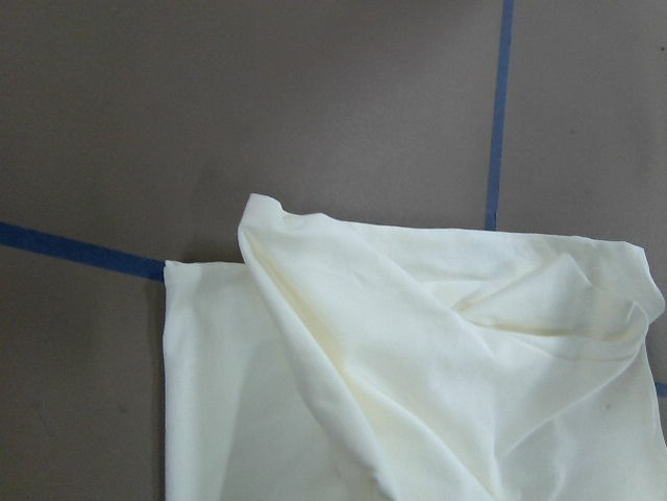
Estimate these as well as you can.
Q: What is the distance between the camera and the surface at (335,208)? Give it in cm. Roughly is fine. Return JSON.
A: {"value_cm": 28}
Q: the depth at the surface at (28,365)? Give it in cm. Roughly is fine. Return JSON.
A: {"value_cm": 21}
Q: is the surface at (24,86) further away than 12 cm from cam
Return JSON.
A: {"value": true}
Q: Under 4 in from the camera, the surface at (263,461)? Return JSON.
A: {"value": false}
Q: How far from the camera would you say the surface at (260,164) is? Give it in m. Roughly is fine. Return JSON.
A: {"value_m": 0.27}
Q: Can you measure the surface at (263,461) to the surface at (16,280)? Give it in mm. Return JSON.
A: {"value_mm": 139}
